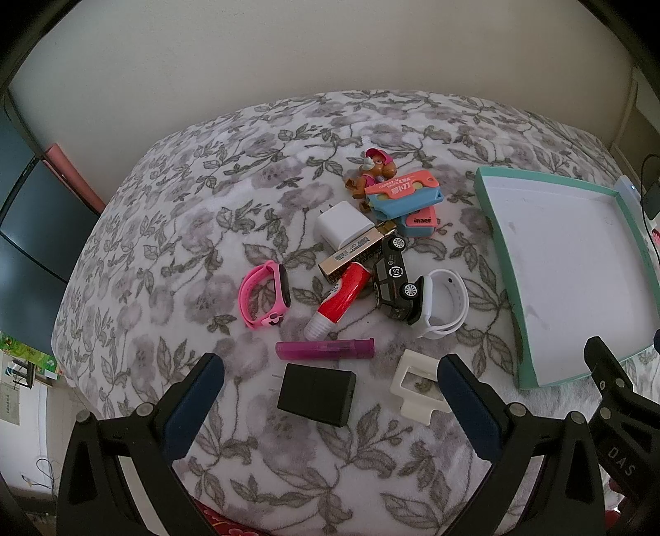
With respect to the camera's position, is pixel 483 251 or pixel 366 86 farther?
pixel 366 86

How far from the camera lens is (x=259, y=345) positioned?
0.223 meters

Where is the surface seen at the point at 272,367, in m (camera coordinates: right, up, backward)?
(-0.050, -0.074, -0.212)

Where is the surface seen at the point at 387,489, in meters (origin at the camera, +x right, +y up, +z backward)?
(0.046, -0.161, -0.147)

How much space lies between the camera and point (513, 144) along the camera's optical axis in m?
0.266

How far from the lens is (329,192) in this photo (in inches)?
11.30

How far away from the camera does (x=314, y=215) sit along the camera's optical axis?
276 millimetres

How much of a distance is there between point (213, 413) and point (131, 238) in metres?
0.364

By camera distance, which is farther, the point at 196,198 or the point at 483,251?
the point at 196,198

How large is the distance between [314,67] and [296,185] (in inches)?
13.91

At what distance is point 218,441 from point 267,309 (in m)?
0.140

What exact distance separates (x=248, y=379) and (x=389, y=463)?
0.141 m

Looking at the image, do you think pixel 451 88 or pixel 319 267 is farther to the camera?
pixel 451 88

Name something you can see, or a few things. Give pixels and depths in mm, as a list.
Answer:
- toy dog (373, 173): 255 mm
- black charger (317, 394): 169 mm
- tray (487, 194): 206 mm

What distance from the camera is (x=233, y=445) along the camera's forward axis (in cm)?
18.4

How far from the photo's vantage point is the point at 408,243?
0.237 m

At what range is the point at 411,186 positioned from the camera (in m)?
0.216

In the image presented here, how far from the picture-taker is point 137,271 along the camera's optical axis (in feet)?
1.023
